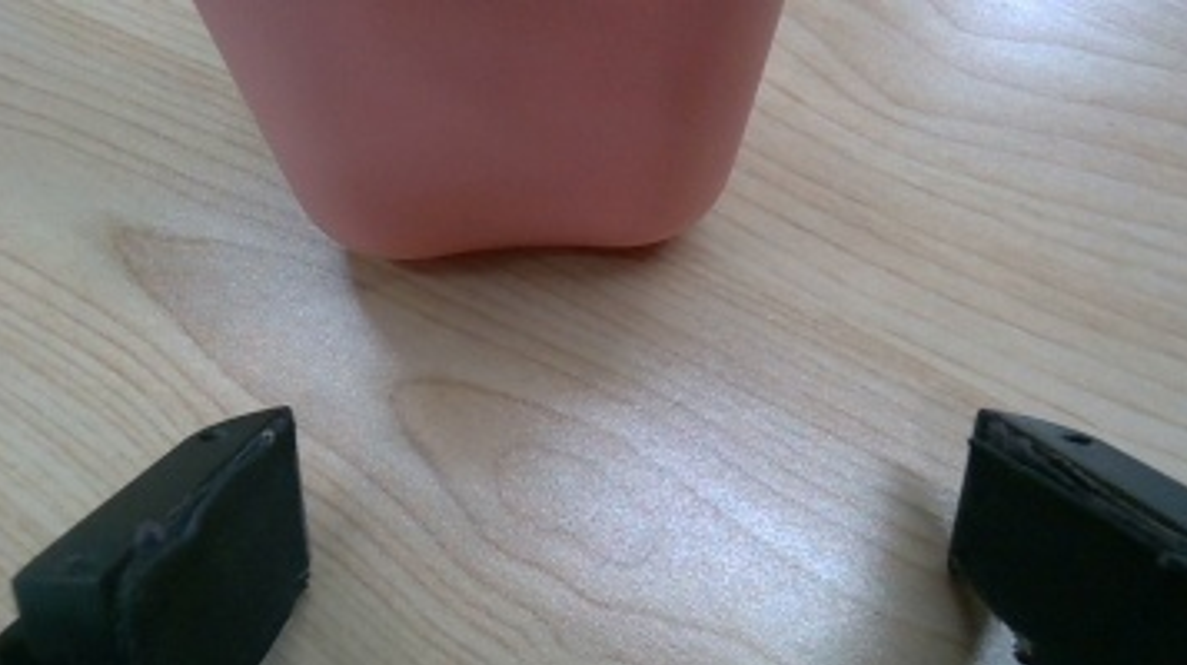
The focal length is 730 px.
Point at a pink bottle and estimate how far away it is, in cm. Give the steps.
Position in the image: (480, 124)
Endpoints: (264, 129), (743, 129)
Size in the image = 743 - 264 = 479 px
True size ~ 6.1 cm
Depth = focal length * true size / size in the image = 730 * 6.1 / 479 = 9.3 cm
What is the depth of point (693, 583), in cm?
9.8
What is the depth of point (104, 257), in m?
0.119
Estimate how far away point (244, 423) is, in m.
0.080
